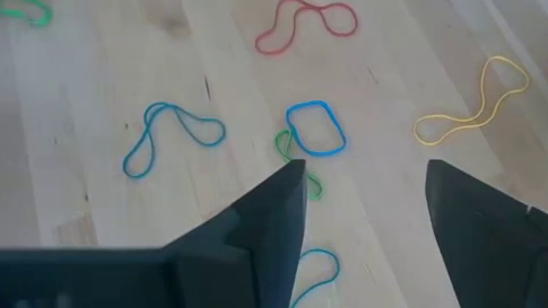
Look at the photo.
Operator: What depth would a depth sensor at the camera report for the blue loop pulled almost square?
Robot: 376 mm
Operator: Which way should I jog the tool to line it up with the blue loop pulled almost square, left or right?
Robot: left
